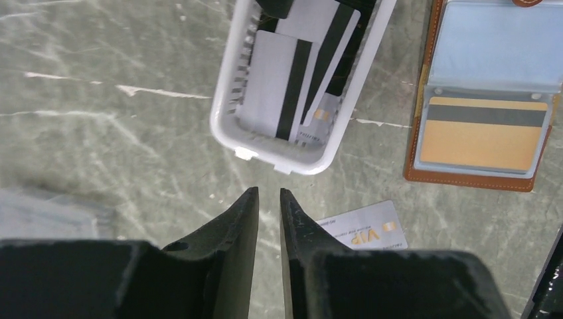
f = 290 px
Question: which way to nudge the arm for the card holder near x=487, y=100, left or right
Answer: right

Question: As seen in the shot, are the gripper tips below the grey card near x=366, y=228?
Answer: no

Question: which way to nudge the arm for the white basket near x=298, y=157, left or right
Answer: right

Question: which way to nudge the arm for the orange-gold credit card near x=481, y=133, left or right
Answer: right

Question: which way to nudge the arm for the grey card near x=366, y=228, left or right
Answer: right

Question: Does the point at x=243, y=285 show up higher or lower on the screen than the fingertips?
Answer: lower

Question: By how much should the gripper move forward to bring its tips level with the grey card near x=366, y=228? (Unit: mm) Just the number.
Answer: 46

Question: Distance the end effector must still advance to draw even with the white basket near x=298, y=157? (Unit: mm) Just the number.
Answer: 75

